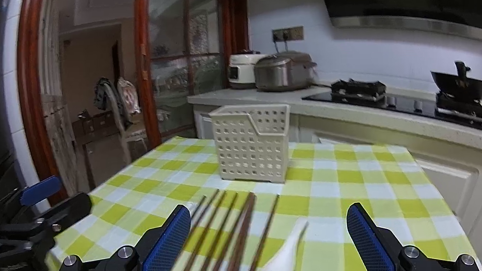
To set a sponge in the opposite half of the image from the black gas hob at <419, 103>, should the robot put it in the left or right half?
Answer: Left
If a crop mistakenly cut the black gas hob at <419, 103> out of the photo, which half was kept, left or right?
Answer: Left
